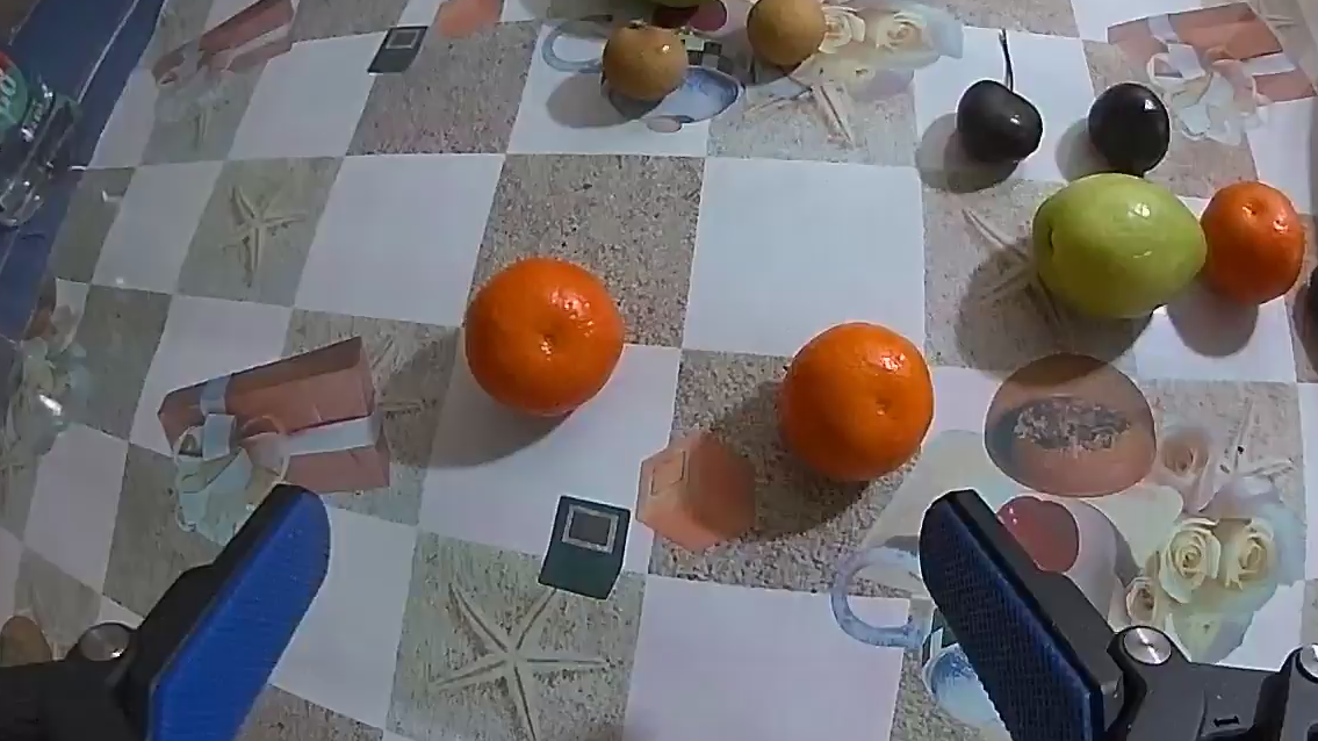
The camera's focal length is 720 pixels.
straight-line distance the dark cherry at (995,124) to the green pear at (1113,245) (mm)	53
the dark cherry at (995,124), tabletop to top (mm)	17
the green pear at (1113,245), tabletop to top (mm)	33
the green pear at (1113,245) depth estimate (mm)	145
